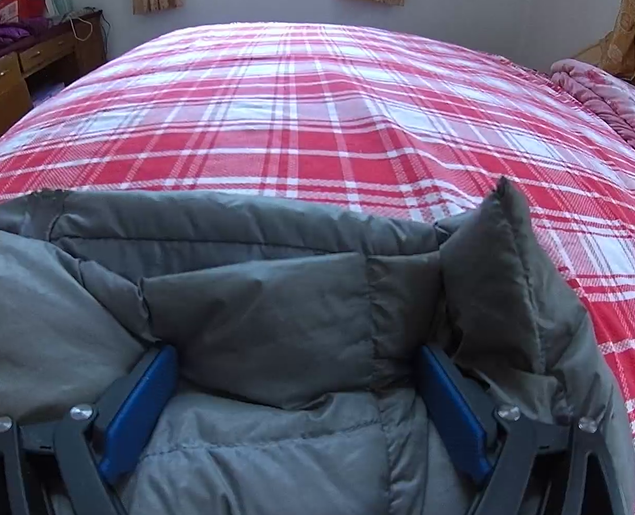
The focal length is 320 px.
Along the camera's viewing axis, the point at (256, 277) is 10 centimetres out.
For the point at (129, 39) versus the point at (424, 73), the deeper object is the point at (129, 39).
The depth of the point at (105, 22) is 128 centimetres.
The depth at the point at (552, 184) is 25 centimetres.
